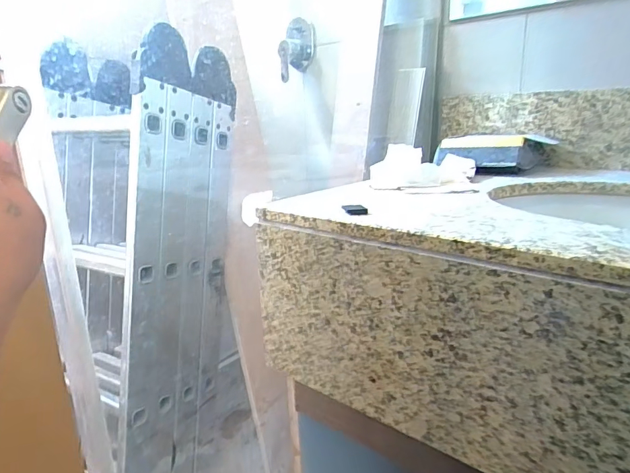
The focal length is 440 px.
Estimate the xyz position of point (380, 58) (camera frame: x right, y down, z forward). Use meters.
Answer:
(0.151, -0.407, 1.008)

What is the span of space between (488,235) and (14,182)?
392 millimetres

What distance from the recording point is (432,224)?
1.547 ft

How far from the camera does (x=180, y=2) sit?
45.85 inches

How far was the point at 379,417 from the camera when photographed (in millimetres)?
539

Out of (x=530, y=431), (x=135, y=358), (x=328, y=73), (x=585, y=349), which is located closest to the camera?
(x=585, y=349)

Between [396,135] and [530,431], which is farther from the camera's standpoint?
[396,135]

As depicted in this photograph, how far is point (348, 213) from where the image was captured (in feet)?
1.743

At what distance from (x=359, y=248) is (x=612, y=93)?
62.4 cm

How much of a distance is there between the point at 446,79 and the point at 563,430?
2.650 ft

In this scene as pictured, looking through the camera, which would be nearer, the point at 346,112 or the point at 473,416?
the point at 473,416

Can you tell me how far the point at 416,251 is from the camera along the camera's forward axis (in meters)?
0.454

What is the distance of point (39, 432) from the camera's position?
417mm

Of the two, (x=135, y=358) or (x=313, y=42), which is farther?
(x=313, y=42)

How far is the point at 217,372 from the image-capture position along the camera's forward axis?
40.12 inches

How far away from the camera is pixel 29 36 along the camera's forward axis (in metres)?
1.066

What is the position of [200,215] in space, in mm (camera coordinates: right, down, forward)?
(-242, -45, 929)

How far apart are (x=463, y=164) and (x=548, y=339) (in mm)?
483

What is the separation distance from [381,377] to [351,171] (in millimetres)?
599

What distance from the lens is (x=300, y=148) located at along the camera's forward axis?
1277 mm

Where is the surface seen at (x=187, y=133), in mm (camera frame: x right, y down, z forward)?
(-254, -204, 873)

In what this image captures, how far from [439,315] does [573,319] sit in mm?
122

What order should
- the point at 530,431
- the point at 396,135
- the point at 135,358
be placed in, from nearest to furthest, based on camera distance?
the point at 530,431
the point at 135,358
the point at 396,135
